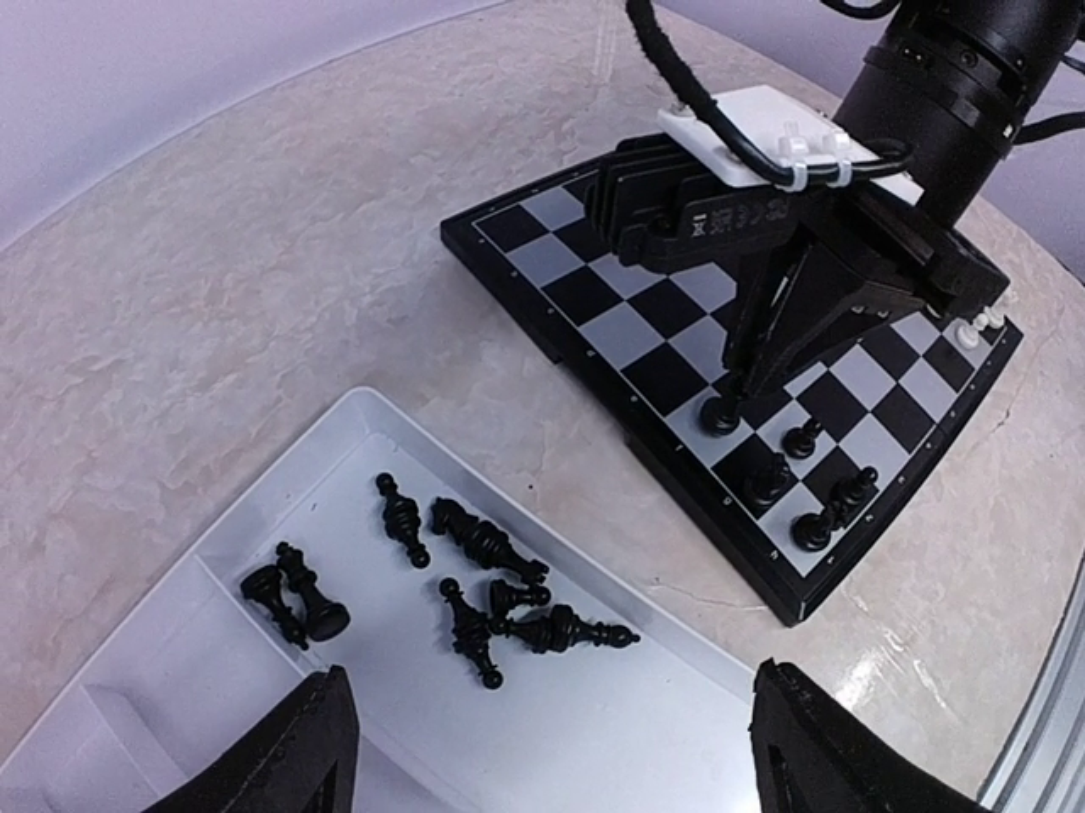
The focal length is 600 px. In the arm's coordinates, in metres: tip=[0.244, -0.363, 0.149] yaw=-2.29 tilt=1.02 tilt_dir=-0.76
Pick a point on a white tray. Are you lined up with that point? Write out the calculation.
White tray: pixel (594, 729)
Going straight down, the gripper lands at: (525, 728)
Offset right in the picture ≈ 0.028 m
Offset up in the picture ≈ -0.001 m
Picture right, in the arm's axes = (cos(yaw), sin(yaw)) = (cos(-2.29), sin(-2.29)) = (-0.659, -0.752)
Picture up, in the arm's axes = (-sin(yaw), cos(yaw)) = (0.752, -0.659)
Move = offset right × picture right + offset up × picture up = 0.028 × (-0.659, -0.752) + (-0.001) × (0.752, -0.659) = (-0.019, -0.020) m
Target = tip + move = (0.244, -0.363) + (-0.019, -0.020) = (0.225, -0.383) m
Distance to move = √((-0.019)² + (-0.020)²) = 0.028 m
Lined up (within 0.02 m)? 0.028 ≥ 0.02, so no
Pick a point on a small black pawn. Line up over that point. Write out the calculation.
Small black pawn: pixel (326, 617)
Going straight down, the gripper lands at: (525, 728)
Offset right in the picture ≈ -0.080 m
Offset up in the picture ≈ 0.041 m
Picture right, in the arm's axes = (cos(yaw), sin(yaw)) = (cos(-2.29), sin(-2.29)) = (-0.659, -0.752)
Picture up, in the arm's axes = (-sin(yaw), cos(yaw)) = (0.752, -0.659)
Move = offset right × picture right + offset up × picture up = -0.080 × (-0.659, -0.752) + 0.041 × (0.752, -0.659) = (0.084, 0.033) m
Target = tip + move = (0.244, -0.363) + (0.084, 0.033) = (0.328, -0.330) m
Distance to move = √(0.084² + 0.033²) = 0.090 m
Lined up before the move (within 0.02 m)? 0.090 ≥ 0.02, so no
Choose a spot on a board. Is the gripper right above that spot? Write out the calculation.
Board: pixel (641, 334)
Going straight down, the gripper lands at: (525, 728)
Offset right in the picture ≈ 0.057 m
Offset up in the picture ≈ 0.180 m
Picture right, in the arm's axes = (cos(yaw), sin(yaw)) = (cos(-2.29), sin(-2.29)) = (-0.659, -0.752)
Picture up, in the arm's axes = (-sin(yaw), cos(yaw)) = (0.752, -0.659)
Move = offset right × picture right + offset up × picture up = 0.057 × (-0.659, -0.752) + 0.180 × (0.752, -0.659) = (0.098, -0.161) m
Target = tip + move = (0.244, -0.363) + (0.098, -0.161) = (0.342, -0.524) m
Distance to move = √(0.098² + (-0.161)²) = 0.188 m
Lined up (within 0.02 m)? 0.188 ≥ 0.02, so no
